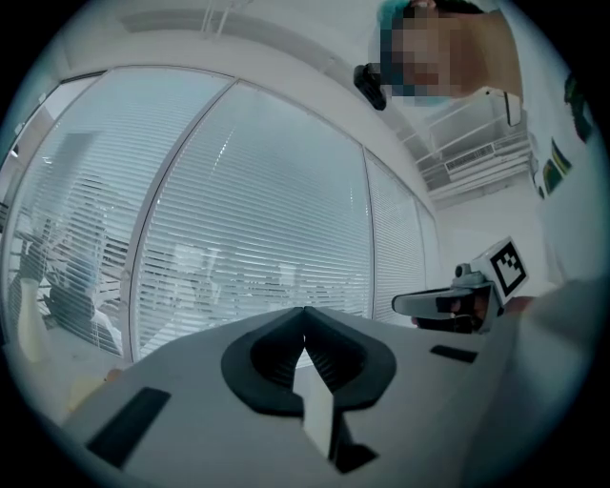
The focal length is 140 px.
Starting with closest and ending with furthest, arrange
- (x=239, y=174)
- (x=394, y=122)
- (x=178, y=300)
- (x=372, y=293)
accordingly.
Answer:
(x=178, y=300) → (x=239, y=174) → (x=372, y=293) → (x=394, y=122)

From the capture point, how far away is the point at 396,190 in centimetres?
128.4

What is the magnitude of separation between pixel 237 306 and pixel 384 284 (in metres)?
0.86

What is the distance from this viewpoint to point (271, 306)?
500mm

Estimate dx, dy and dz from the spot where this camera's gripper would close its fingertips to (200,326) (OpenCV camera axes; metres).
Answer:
(-0.346, 0.226, 0.257)

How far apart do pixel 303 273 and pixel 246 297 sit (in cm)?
24.7

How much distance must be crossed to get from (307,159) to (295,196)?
26.8 centimetres

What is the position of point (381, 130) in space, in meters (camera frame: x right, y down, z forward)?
(1.078, -1.552, 1.567)

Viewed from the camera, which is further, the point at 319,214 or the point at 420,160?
the point at 420,160

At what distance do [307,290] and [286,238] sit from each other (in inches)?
9.22

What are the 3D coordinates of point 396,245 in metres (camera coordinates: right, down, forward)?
(0.743, 0.036, 1.037)

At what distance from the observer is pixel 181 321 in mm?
339

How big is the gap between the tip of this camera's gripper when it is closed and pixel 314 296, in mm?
523

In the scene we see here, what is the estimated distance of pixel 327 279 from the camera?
646 mm

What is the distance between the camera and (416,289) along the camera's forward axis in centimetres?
114.5

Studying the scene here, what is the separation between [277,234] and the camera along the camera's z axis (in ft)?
1.87

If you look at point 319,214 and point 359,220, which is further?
point 359,220

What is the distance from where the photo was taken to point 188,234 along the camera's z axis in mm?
404

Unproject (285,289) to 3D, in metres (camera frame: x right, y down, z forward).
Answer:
(-0.074, 0.189, 0.541)

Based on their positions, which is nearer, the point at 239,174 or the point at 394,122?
the point at 239,174

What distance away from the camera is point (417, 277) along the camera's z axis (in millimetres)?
1195

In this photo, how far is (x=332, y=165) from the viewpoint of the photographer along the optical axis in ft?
2.71

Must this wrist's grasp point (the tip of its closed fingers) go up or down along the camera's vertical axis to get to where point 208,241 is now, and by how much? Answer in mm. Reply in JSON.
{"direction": "up", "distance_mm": 51}

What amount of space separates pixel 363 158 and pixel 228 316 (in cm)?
136.2

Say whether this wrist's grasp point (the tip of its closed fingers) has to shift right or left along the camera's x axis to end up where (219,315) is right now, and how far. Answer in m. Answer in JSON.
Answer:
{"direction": "left", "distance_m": 0.291}

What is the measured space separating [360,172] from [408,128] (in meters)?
1.96

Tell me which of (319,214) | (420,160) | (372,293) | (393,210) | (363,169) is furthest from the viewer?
(420,160)
